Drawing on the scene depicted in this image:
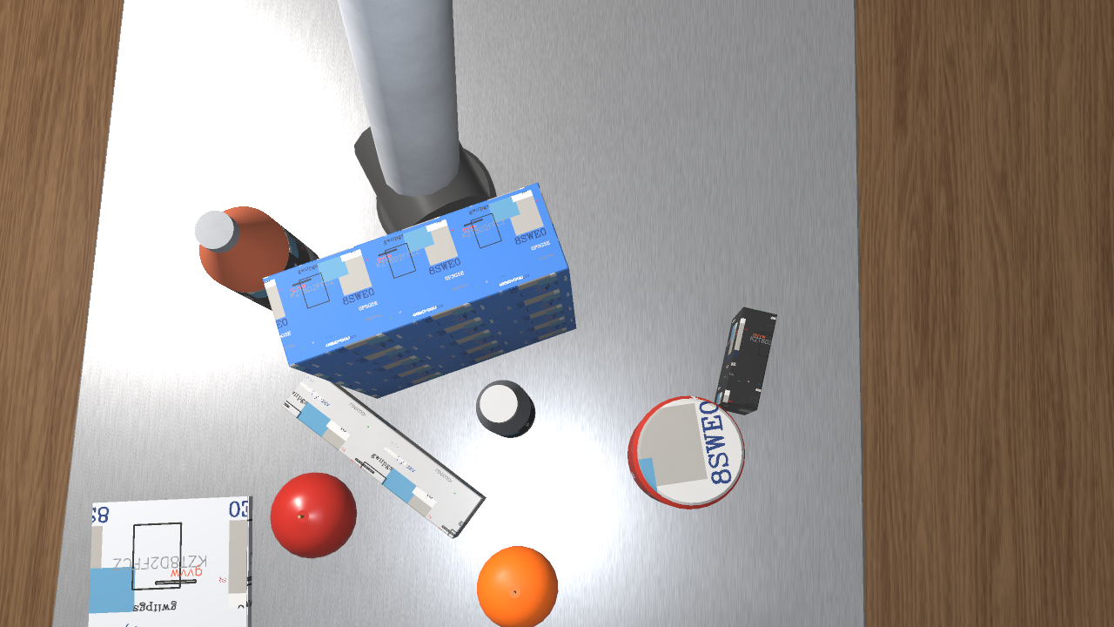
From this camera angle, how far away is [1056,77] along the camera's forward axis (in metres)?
1.717

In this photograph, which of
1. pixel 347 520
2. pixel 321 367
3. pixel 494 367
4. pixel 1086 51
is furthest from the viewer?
pixel 1086 51

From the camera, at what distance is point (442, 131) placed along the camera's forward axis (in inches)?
26.97

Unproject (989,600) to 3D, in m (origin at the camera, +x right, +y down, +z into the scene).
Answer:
(0.694, 0.461, 1.577)

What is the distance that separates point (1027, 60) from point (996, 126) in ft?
0.445

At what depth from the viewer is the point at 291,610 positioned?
0.874 meters

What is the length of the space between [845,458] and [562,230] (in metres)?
0.330

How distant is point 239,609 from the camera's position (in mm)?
865

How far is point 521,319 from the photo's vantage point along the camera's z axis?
2.504ft

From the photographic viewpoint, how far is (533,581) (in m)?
0.811

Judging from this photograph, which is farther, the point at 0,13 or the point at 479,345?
the point at 0,13

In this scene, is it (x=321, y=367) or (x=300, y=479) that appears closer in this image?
(x=321, y=367)

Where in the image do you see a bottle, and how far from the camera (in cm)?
(506, 408), 78.0 cm

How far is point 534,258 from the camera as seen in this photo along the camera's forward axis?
64.7 cm

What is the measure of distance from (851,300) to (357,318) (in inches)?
18.76

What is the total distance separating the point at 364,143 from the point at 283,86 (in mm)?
201

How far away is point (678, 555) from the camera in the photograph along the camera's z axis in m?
0.869

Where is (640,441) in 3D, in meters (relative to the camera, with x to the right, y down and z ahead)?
(0.064, 0.098, 0.747)
